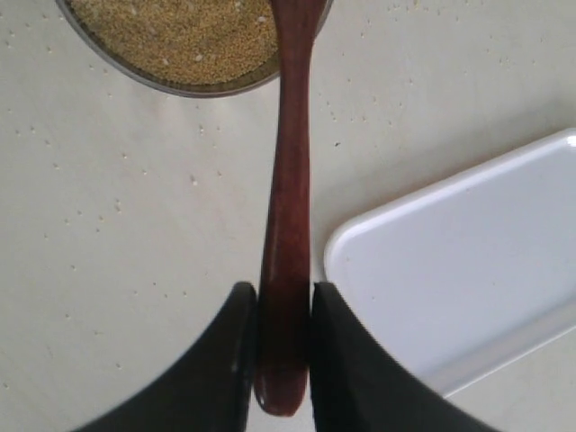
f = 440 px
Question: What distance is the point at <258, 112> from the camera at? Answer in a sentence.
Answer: In camera coordinates, the point at <258, 112> has a depth of 29.7 centimetres.

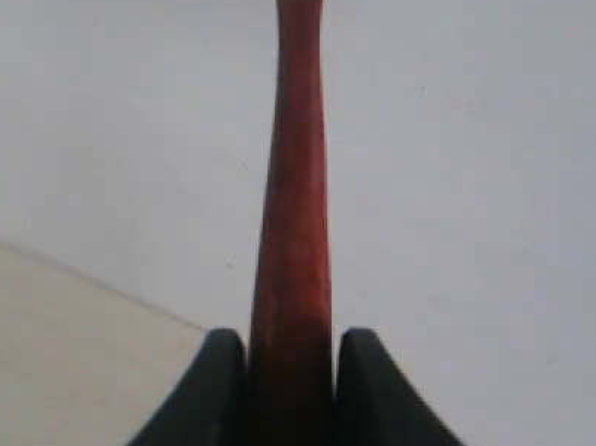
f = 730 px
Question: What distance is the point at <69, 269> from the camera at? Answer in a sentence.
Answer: In camera coordinates, the point at <69, 269> has a depth of 58.4 centimetres.

